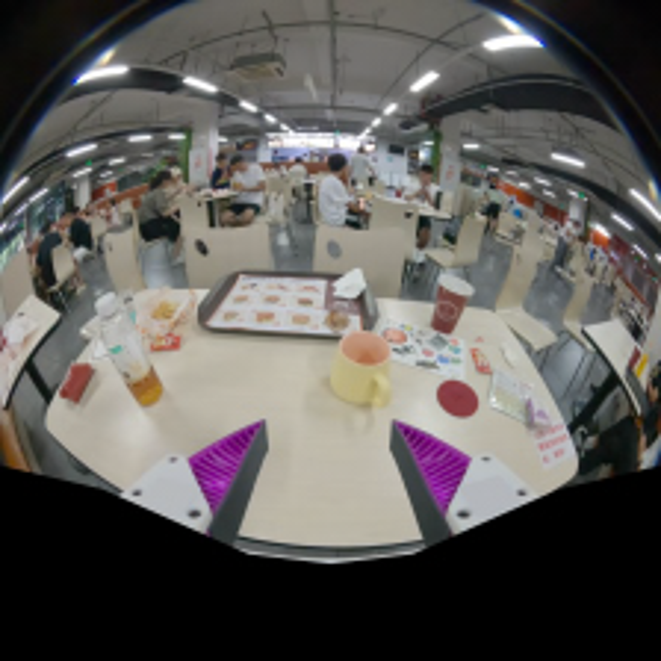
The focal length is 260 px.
> If the wrist rolled 180 degrees so the camera is upside down, would the cup @ column 361, row 367 show up to the right or left of the bottle @ column 119, row 334?
(1) right
(2) left
(2)
> Sweeping a sheet leftward across the whole view, which ends up covered first: the cup @ column 361, row 367 or the bottle @ column 119, row 334?
(1) the bottle
(2) the cup
(2)
